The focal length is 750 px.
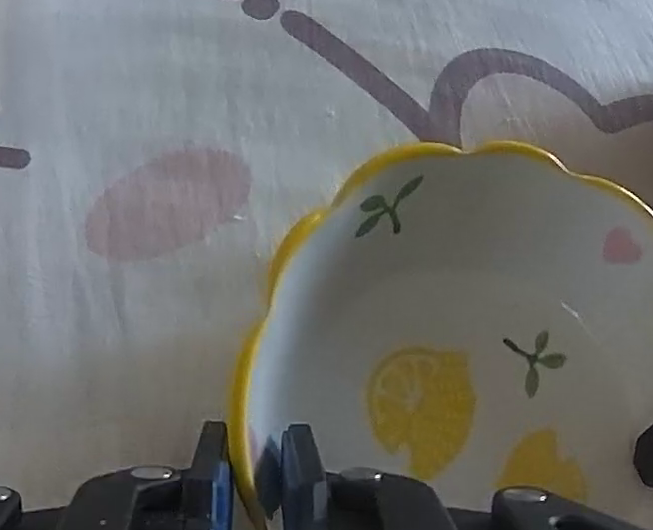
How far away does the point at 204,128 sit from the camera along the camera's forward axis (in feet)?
0.730

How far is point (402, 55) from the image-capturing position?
0.262m

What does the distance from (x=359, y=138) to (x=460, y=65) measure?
0.197 feet

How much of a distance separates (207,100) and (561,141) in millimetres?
133

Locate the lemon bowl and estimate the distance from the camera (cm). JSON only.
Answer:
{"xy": [500, 338], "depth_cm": 20.3}

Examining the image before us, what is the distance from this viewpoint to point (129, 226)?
0.661 feet

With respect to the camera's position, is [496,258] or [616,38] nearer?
[496,258]

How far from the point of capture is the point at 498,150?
0.191 meters

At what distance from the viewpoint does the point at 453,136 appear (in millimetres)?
252

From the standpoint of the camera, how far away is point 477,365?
0.658 ft

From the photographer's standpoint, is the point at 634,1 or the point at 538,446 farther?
the point at 634,1

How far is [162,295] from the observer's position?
19.6 centimetres

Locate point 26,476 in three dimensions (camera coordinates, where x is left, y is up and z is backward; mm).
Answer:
(72, -51, -165)

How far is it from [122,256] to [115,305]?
0.048 ft

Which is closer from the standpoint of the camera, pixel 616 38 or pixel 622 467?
pixel 622 467

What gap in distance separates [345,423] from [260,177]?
0.262 ft

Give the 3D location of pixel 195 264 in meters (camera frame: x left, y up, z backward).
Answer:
(0.036, 0.000, -0.203)

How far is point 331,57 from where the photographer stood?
0.251 metres
